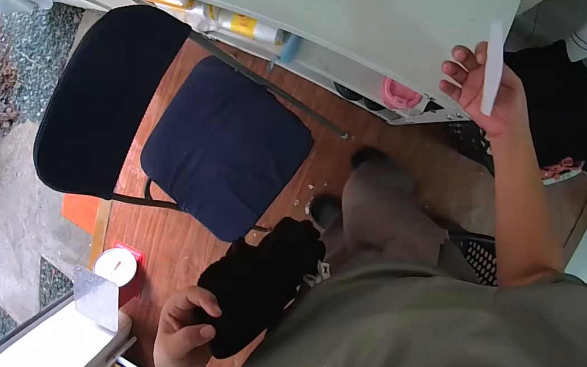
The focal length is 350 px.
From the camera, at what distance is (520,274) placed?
311 millimetres

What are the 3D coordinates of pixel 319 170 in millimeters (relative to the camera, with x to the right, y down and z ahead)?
(88, -44, 1199)

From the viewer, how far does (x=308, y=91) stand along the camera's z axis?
1173 mm

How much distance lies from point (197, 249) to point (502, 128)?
3.960 ft

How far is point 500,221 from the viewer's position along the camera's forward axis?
1.137ft

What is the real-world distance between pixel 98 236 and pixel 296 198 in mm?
928

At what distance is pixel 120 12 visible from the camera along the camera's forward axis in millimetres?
492

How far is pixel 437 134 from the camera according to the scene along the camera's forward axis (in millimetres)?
1153

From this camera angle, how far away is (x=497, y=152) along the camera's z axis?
35.9 cm

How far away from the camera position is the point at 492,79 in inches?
12.29

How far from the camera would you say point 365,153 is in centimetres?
117.9

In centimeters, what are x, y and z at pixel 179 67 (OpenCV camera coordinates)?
(-43.2, -44.9, 121.8)

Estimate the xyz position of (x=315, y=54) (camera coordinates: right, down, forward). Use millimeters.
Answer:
(52, -307, 782)

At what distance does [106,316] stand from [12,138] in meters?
1.51

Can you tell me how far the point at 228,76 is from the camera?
82.4 cm
